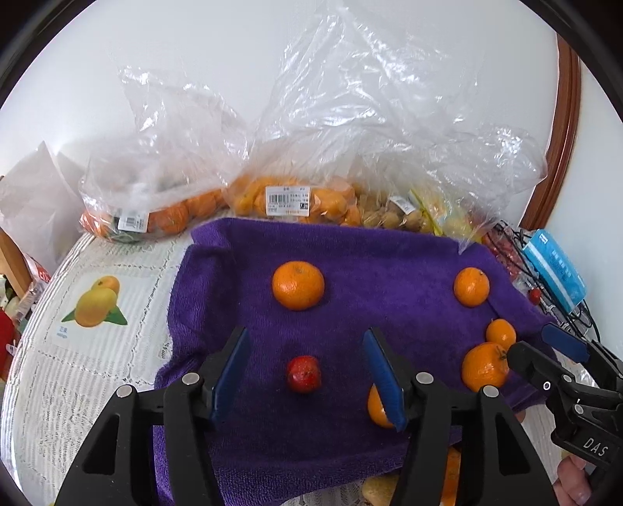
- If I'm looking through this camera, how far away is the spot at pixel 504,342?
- around 162 millimetres
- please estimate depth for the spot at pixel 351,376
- around 155 millimetres
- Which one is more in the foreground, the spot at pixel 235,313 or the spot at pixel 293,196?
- the spot at pixel 235,313
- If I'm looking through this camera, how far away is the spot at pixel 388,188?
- around 289 millimetres
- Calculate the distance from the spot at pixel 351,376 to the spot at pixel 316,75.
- around 219 millimetres
